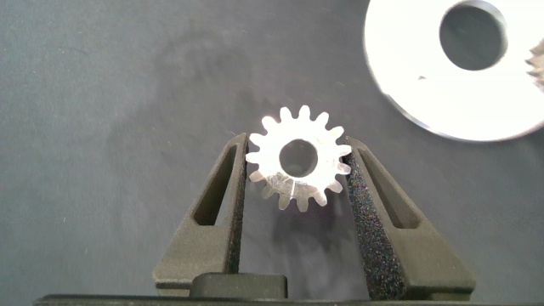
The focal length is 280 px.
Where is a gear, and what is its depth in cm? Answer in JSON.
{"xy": [303, 130], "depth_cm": 10.6}
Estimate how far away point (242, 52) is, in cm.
18.6
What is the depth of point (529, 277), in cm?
17.1
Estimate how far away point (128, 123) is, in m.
0.18
